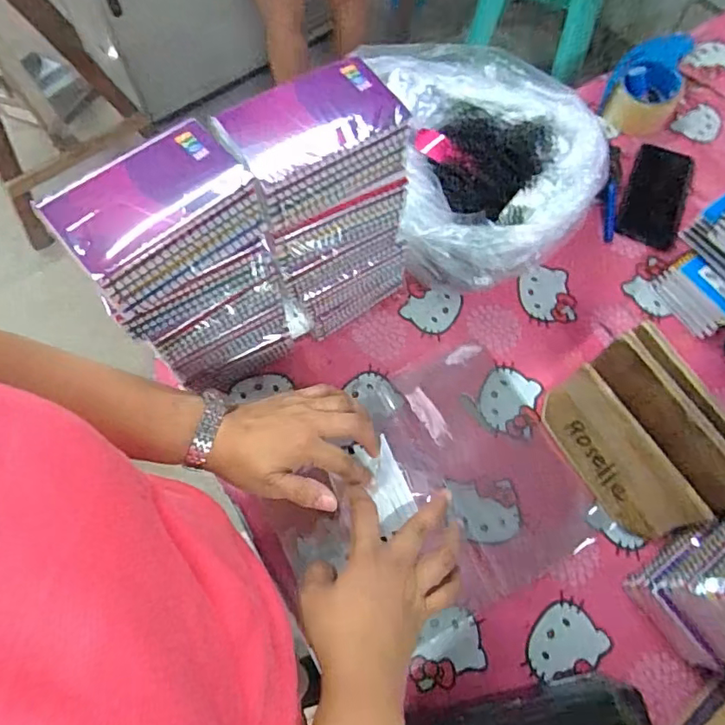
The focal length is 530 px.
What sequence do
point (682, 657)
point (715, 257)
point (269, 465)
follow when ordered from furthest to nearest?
1. point (715, 257)
2. point (682, 657)
3. point (269, 465)

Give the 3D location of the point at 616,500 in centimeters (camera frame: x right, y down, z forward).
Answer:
(27.5, 14.9, 57.0)

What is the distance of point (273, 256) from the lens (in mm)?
464

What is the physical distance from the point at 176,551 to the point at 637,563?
0.493 m

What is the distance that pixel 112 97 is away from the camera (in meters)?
1.458

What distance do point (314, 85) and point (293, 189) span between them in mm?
94

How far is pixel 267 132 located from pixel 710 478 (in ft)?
1.693

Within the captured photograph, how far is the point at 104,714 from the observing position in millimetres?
170

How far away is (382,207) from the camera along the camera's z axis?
1.561 feet

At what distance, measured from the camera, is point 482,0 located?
1.642 metres

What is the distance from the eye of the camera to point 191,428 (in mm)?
401

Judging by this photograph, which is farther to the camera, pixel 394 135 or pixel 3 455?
pixel 394 135

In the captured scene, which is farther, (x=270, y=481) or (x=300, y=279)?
(x=300, y=279)

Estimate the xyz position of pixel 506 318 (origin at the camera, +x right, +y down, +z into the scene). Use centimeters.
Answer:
(18.0, -5.5, 66.0)

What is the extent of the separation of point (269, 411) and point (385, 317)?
0.272 m

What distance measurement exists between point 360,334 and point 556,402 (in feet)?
0.805

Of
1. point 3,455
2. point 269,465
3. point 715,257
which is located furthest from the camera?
point 715,257

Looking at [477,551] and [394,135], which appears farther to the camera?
[477,551]

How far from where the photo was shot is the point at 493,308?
26.07 inches

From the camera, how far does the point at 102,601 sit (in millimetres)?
193

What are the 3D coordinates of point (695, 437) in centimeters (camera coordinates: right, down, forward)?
(31.8, 7.2, 50.4)

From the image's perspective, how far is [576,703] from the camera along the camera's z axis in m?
0.442

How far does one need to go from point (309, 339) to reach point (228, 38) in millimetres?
1180
